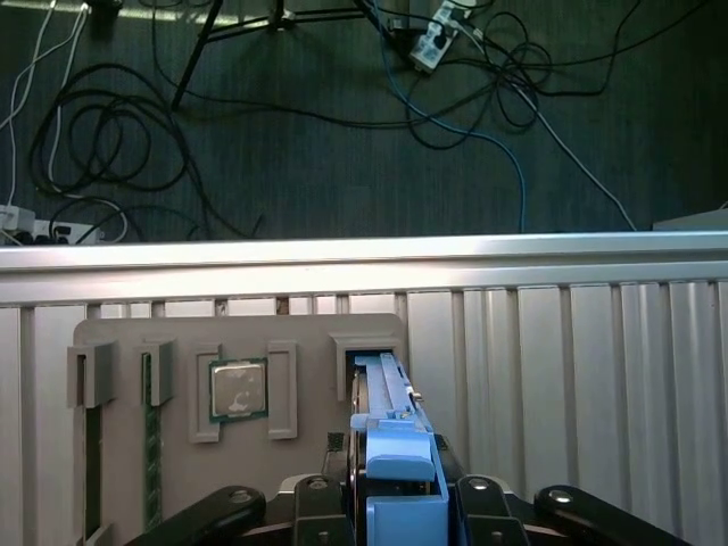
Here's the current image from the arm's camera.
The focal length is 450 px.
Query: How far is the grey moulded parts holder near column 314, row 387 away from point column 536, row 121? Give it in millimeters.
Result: 1196 mm
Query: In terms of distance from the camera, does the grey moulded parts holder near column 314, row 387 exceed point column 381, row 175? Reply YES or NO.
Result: NO
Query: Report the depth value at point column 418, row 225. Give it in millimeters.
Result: 1185 mm
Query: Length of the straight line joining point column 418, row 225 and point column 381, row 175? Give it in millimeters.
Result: 162 mm
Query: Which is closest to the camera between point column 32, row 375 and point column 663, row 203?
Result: Point column 32, row 375
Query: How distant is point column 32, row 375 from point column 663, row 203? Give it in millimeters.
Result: 1486 mm
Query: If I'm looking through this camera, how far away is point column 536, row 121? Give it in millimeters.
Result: 1241 mm
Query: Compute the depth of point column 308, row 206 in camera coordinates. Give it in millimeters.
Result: 1150 mm
